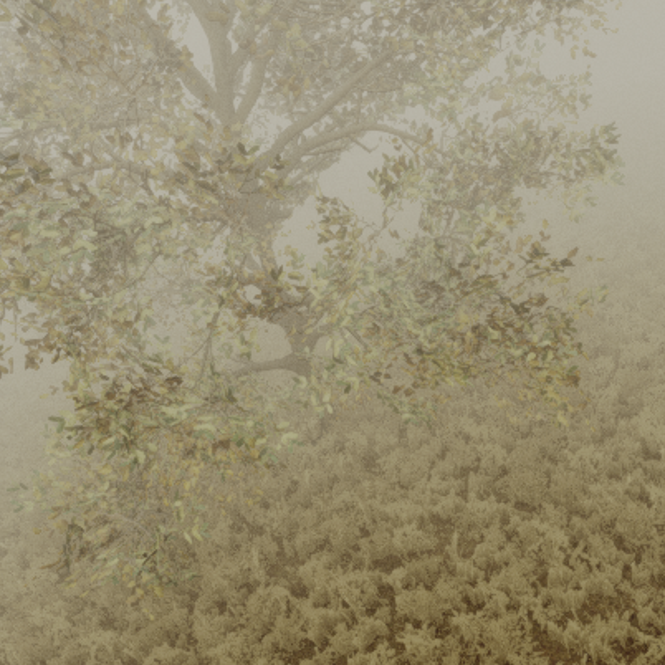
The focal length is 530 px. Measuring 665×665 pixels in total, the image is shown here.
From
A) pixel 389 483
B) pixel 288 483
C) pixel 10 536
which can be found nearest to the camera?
pixel 389 483

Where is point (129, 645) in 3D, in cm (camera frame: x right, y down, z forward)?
(-299, 469, 760)

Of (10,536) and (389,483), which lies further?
(10,536)

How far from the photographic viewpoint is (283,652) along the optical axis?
670 cm

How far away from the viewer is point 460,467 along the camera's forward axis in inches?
374

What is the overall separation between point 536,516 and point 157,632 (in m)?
5.83

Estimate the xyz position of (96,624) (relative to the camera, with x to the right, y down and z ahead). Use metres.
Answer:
(-3.78, 4.74, 8.31)

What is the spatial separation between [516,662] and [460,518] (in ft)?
7.81

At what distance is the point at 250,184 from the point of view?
9.19 meters

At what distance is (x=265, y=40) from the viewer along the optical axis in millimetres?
7480

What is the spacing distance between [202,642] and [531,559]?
4.85 meters

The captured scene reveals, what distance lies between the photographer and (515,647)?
19.2 ft

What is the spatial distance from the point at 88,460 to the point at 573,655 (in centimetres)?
722

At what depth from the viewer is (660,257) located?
44.7ft

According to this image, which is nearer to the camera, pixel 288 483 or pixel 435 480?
pixel 435 480

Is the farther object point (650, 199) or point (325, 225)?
point (650, 199)

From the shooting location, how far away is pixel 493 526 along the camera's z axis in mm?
7934

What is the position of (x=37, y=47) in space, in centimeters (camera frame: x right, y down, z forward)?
(-446, -427, 887)

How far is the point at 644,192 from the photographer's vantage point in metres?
19.3

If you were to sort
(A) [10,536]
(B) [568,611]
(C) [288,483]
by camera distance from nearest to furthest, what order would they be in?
(B) [568,611]
(C) [288,483]
(A) [10,536]

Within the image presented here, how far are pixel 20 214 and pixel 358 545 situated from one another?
671cm

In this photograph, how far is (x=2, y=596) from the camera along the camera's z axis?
9.51 meters

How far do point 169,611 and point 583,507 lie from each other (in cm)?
661
